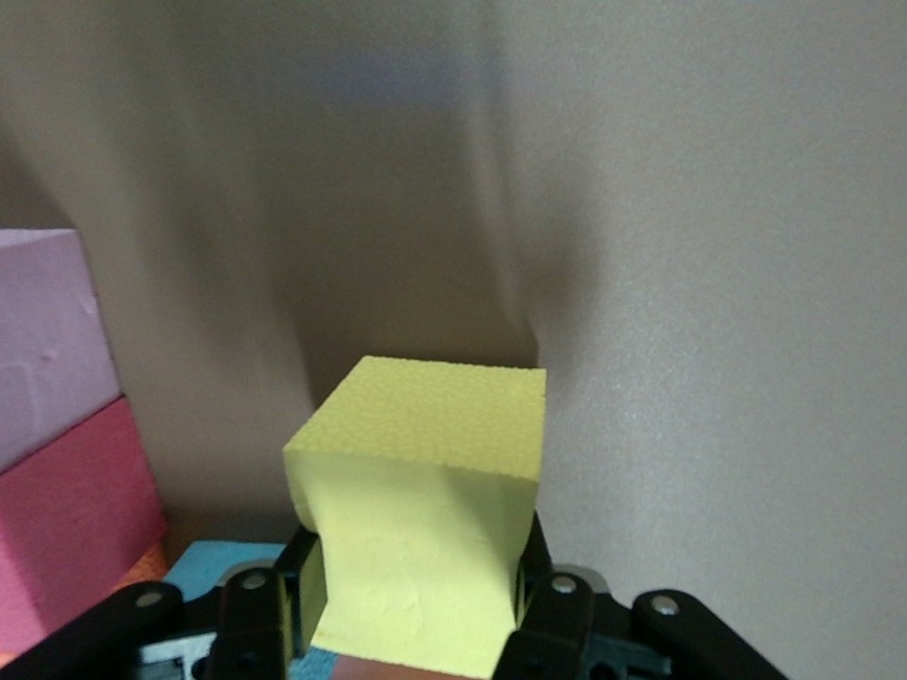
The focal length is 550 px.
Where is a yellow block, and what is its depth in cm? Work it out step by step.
Location: (414, 468)
Endpoints: (296, 507), (531, 525)
Size in pixels = sqrt((531 - 296)**2 + (525 - 507)**2) = 236 px
Physical size ~ 5.6 cm
Distance from the camera = focal length * physical size / size in pixels = 550 * 5.6 / 236 = 13.1 cm
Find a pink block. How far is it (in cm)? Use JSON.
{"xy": [80, 506], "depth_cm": 17.9}
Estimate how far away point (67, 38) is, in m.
0.161
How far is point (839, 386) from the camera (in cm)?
17.1
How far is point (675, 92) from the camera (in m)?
0.148
